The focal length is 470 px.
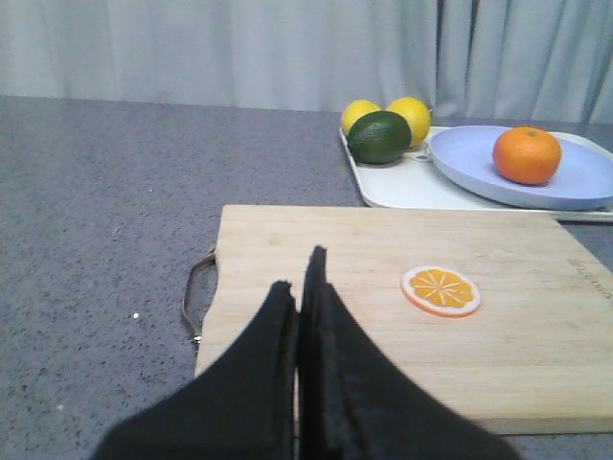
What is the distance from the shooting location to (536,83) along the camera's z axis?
805 millimetres

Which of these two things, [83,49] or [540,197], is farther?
[83,49]

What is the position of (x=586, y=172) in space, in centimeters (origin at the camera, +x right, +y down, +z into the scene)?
(35.3, -4.6, 59.9)

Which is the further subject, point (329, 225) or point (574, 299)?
point (329, 225)

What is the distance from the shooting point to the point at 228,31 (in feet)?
2.33

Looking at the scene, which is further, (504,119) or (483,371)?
(504,119)

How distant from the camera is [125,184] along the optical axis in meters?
0.51

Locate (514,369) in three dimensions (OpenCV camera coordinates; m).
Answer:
(0.128, 0.099, 0.293)

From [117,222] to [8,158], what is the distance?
0.21 metres

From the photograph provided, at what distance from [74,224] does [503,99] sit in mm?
701

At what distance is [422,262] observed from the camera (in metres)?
0.39

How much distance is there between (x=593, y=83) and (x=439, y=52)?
0.950ft

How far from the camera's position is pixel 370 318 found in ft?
1.06

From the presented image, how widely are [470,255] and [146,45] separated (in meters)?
0.56

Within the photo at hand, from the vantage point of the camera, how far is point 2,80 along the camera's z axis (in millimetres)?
715

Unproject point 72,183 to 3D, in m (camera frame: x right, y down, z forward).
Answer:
(-0.249, -0.027, 0.501)

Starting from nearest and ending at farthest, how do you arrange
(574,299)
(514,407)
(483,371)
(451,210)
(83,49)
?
(514,407) → (483,371) → (574,299) → (451,210) → (83,49)

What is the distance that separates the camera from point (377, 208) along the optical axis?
467 mm

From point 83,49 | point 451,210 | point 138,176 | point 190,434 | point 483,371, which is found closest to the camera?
point 190,434

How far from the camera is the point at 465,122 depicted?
811 mm

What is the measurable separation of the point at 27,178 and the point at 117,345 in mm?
291

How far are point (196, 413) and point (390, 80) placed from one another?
0.78m

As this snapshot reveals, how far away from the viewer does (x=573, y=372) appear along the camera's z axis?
0.29 meters
